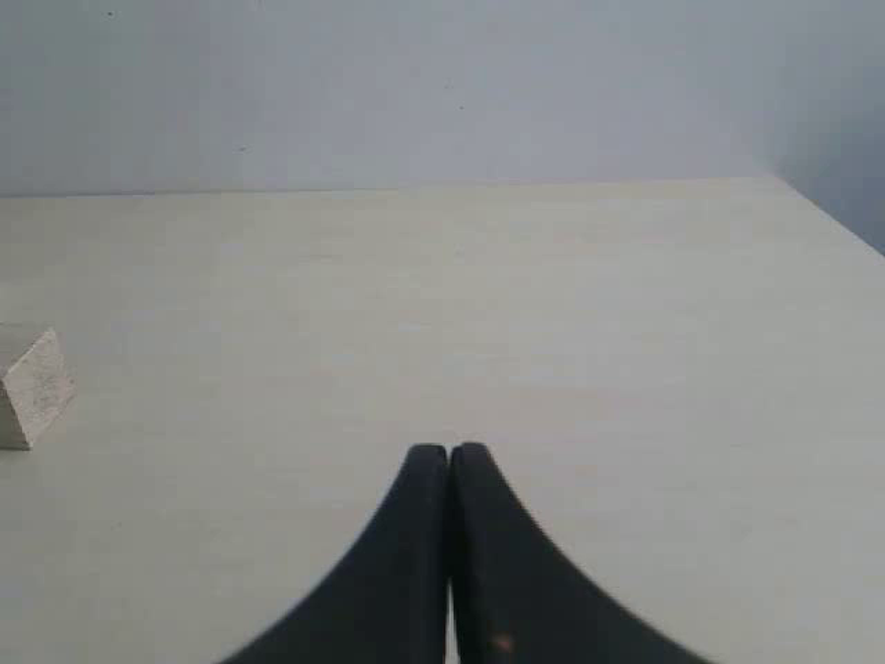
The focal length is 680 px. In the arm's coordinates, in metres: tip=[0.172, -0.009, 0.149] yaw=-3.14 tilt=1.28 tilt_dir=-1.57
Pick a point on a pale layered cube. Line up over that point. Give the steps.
Pale layered cube: at (29, 385)
Going straight down, the gripper lands: below the picture
Offset right in the picture ≈ -0.222 m
Offset up in the picture ≈ 0.199 m
Picture right, in the arm's axes = (cos(yaw), sin(yaw)) = (cos(-3.14), sin(-3.14)) = (-1.000, -0.002)
Picture up, in the arm's axes = (-sin(yaw), cos(yaw)) = (0.002, -1.000)
Move = offset right · picture right + offset up · picture up = -0.222 · (-1.000, -0.002) + 0.199 · (0.002, -1.000) = (0.222, -0.199) m
Goal = tip + move = (0.172, -0.009) + (0.222, -0.199) = (0.394, -0.208) m
Distance to move = √(0.222² + (-0.199)²) = 0.298 m
Already lined up (within 0.02 m)? 0.298 ≥ 0.02, so no
